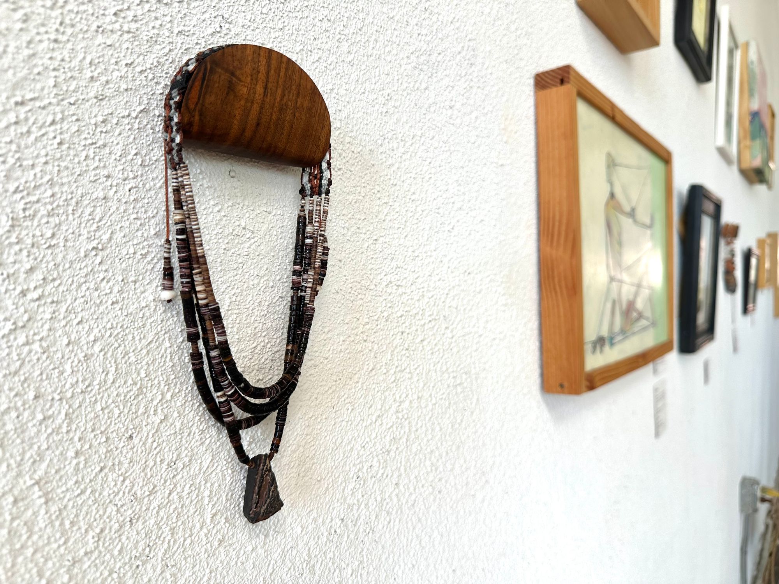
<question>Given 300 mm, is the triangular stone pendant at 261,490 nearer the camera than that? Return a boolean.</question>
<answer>False</answer>
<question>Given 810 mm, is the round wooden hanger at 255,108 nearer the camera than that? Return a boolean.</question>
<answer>True</answer>
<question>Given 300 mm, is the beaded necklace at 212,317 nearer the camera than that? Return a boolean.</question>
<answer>False</answer>
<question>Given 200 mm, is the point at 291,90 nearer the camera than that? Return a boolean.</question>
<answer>False</answer>
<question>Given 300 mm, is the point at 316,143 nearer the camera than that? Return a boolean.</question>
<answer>False</answer>
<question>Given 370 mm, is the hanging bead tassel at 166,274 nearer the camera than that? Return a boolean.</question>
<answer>False</answer>
